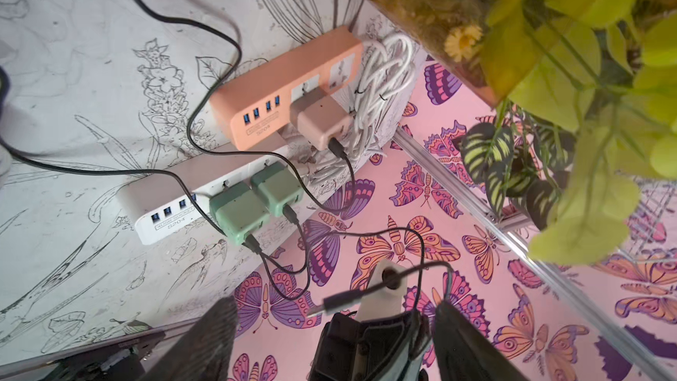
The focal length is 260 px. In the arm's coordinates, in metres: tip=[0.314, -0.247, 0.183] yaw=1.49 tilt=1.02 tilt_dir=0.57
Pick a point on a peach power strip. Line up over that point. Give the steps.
Peach power strip: pixel (267, 96)
Going straight down, the gripper lands at: (106, 36)
Gap right in the picture ≈ 0.059 m
Gap up in the picture ≈ -0.075 m
Picture right, in the arm's axes = (cos(yaw), sin(yaw)) = (cos(1.49), sin(1.49)) = (0.081, 0.997)
Picture up, in the arm's axes = (-sin(yaw), cos(yaw)) = (-0.997, 0.081)
Move = gap right × picture right + gap up × picture up = 0.059 × (0.081, 0.997) + (-0.075) × (-0.997, 0.081) = (0.080, 0.053) m
Target = tip + move = (0.314, -0.247) + (0.080, 0.053) = (0.394, -0.194) m
Distance to move = √(0.080² + 0.053²) = 0.096 m
Lined up to begin with (within 0.02 m)? 0.096 ≥ 0.02, so no
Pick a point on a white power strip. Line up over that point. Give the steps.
White power strip: pixel (167, 201)
Going straight down, the gripper lands at: (106, 36)
Gap right in the picture ≈ -0.053 m, after correcting for the viewing angle (in raw pixels, the point is right of the landing spot)
Gap up in the picture ≈ -0.101 m
Picture right, in the arm's axes = (cos(yaw), sin(yaw)) = (cos(1.49), sin(1.49)) = (0.081, 0.997)
Picture up, in the arm's axes = (-sin(yaw), cos(yaw)) = (-0.997, 0.081)
Move = gap right × picture right + gap up × picture up = -0.053 × (0.081, 0.997) + (-0.101) × (-0.997, 0.081) = (0.096, -0.061) m
Target = tip + move = (0.314, -0.247) + (0.096, -0.061) = (0.410, -0.308) m
Distance to move = √(0.096² + (-0.061)²) = 0.114 m
Lined up to begin with (within 0.02 m)? 0.114 ≥ 0.02, so no
